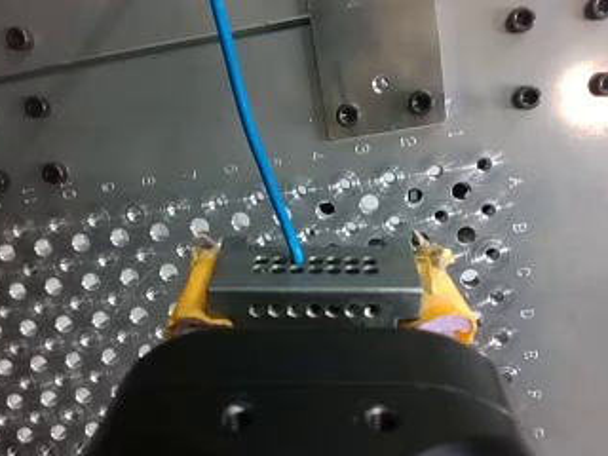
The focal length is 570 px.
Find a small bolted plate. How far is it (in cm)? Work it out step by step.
Location: (379, 61)
Edges: (318, 70), (441, 59)
Size in the image = √((441 − 318)² + (70 − 59)²) = 123 px
True size ≈ 5.2 cm
Distance = focal length × true size / size in the image = 570 × 5.2 / 123 = 24.1 cm
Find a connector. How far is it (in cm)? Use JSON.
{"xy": [312, 303], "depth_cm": 11.1}
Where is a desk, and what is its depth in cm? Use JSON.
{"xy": [56, 314], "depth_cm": 29.0}
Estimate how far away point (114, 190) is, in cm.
27.1
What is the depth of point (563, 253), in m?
0.269
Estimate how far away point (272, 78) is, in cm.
25.3
